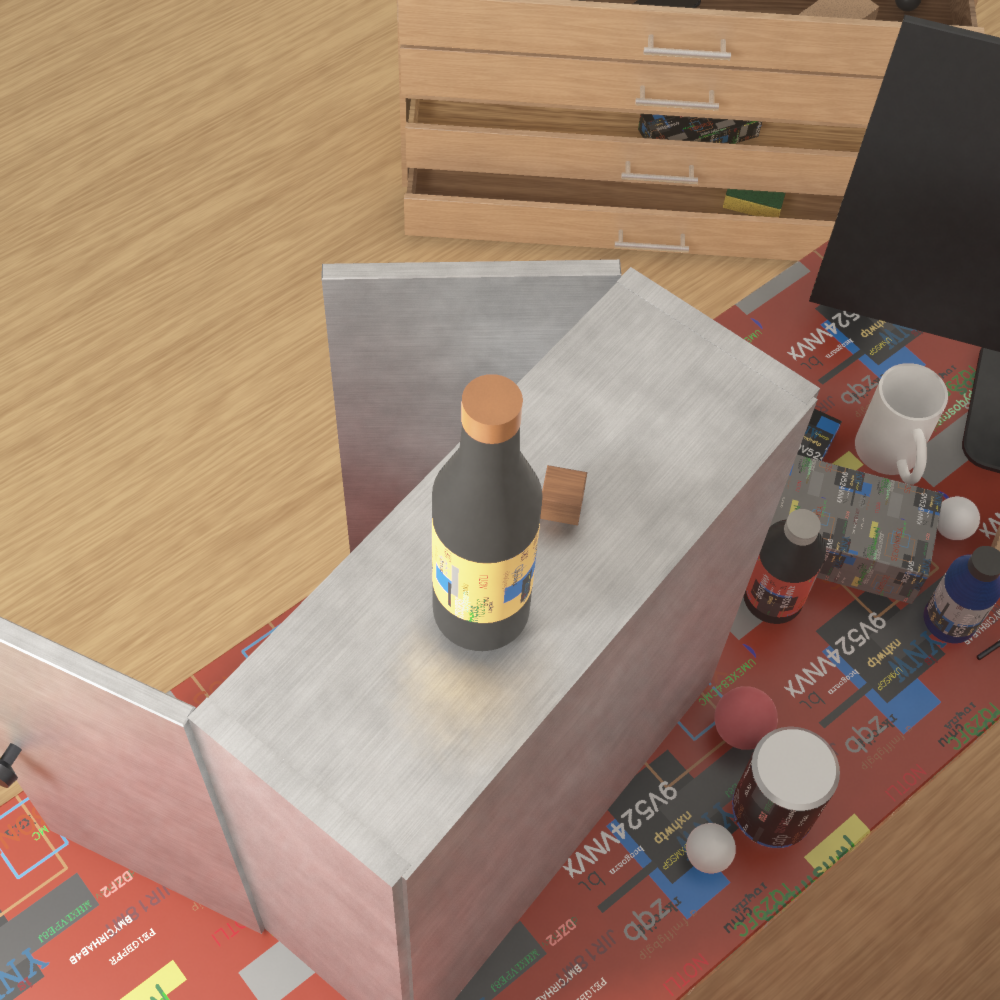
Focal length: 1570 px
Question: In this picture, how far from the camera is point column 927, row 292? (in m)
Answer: Roughly 1.52 m

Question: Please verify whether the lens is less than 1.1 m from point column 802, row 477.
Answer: No

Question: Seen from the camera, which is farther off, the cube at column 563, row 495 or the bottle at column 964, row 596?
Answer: The bottle

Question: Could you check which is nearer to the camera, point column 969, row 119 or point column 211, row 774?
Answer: Point column 211, row 774

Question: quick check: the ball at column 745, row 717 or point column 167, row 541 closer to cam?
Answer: The ball at column 745, row 717

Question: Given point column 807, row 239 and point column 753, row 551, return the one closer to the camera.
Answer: Point column 753, row 551

